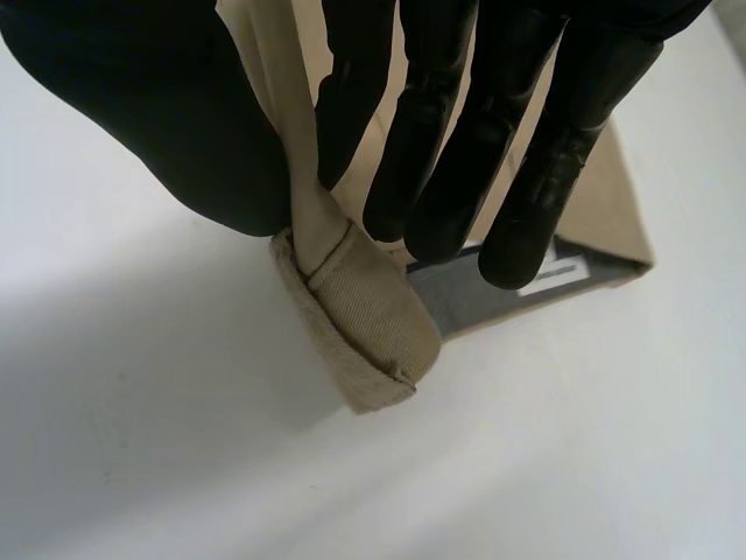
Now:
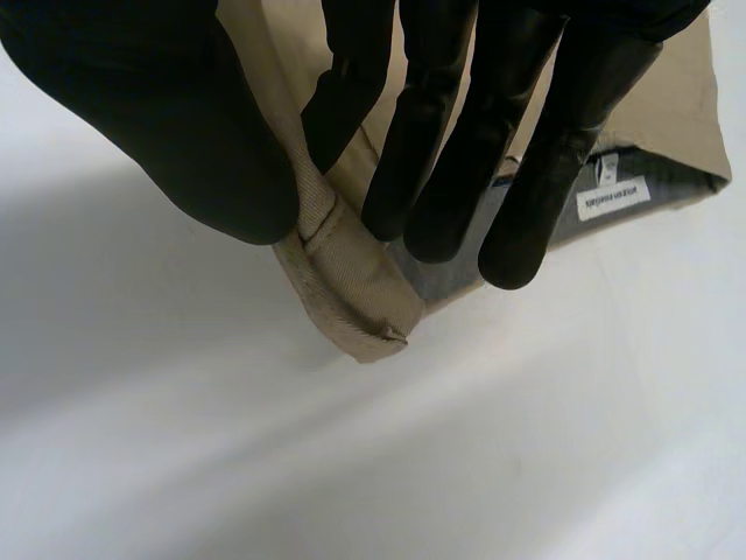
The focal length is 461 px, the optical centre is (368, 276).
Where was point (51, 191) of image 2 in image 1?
out of view
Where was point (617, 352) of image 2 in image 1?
[581, 469]
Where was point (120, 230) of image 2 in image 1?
[41, 385]
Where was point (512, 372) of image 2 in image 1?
[472, 503]
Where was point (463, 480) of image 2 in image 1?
out of view
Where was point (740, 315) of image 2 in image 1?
[702, 414]
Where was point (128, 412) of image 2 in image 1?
out of view
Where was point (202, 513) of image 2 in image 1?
out of view
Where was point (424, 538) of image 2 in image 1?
out of view
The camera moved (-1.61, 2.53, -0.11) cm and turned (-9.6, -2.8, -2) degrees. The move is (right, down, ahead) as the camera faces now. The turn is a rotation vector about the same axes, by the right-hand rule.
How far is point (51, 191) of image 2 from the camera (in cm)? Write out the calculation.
Same point in image 1: out of view, so can't triangulate
Depth ~ 17.1 cm
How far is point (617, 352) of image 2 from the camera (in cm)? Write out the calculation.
Same point in image 1: (581, 469)
Lens distortion: small
Without the rotation = (581, 469) rotated by (9.6, 2.8, 2) degrees = (591, 394)
Shift in y = 394 - 352 = 42 px
Pixels from centre = 394 - 276 = 118 px
Depth = (focal length * move down - pixels from centre * move ahead) / shift = (461 * 2.53 - 118 * (-0.11)) / 42 = (1166.33 - (-12.98)) / 42 = 1179.31 / 42 = 28.1 cm
